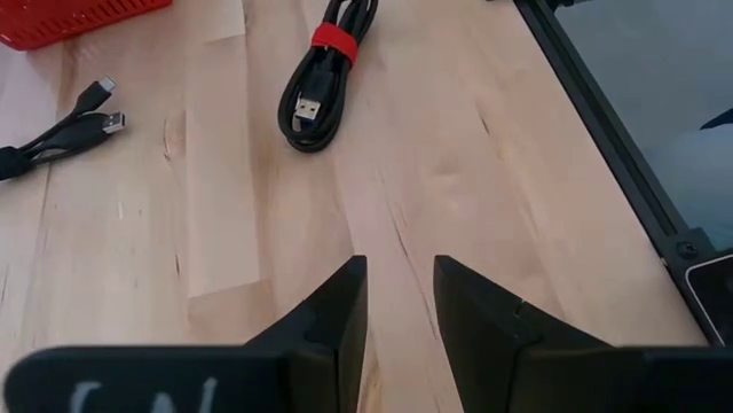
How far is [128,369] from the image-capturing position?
3.5 centimetres

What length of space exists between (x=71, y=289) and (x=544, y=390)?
0.244 meters

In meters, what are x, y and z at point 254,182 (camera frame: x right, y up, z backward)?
(-0.069, 0.016, -0.222)

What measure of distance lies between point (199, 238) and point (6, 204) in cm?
13.5

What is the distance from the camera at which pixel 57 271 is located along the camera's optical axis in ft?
0.686

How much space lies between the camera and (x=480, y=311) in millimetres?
72

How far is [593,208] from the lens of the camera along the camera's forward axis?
0.198 metres

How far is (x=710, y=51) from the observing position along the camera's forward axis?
1.130 meters

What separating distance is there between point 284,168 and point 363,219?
0.196 feet

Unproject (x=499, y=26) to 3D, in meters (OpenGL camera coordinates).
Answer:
(0.091, 0.127, -0.256)

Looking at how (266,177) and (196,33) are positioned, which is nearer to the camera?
(266,177)

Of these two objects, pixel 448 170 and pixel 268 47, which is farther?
pixel 268 47

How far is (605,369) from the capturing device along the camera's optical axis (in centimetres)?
4.1

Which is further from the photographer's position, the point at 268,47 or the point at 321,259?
the point at 268,47

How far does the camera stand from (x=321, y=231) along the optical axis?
8.10 inches

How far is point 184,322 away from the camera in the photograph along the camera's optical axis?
7.53 inches

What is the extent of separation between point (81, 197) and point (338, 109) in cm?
16.9
